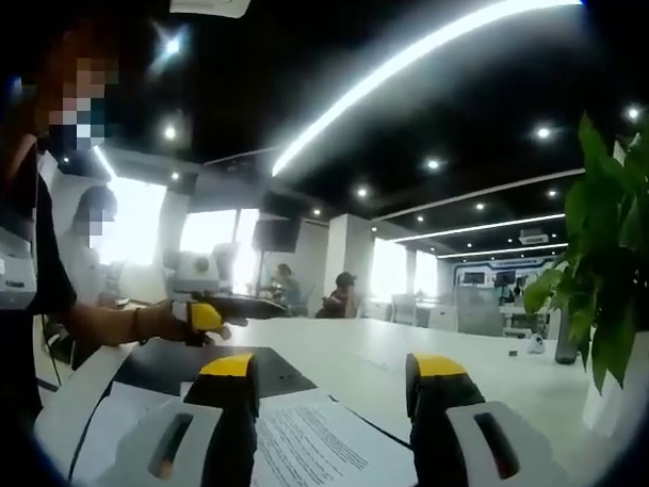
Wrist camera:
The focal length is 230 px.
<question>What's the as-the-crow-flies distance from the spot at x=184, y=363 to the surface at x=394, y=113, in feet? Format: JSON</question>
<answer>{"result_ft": 9.4}</answer>
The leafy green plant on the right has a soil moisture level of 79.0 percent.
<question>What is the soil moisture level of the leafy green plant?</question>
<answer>79.0 percent</answer>
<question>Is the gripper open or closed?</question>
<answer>The gripper is open.</answer>
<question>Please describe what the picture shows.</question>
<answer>The picture shows an office with a dark ceiling and bright lights, where people are gathered around white tables, with printed paper in front of yellow-tipped gripper fingers and a leafy green plant on the right.</answer>
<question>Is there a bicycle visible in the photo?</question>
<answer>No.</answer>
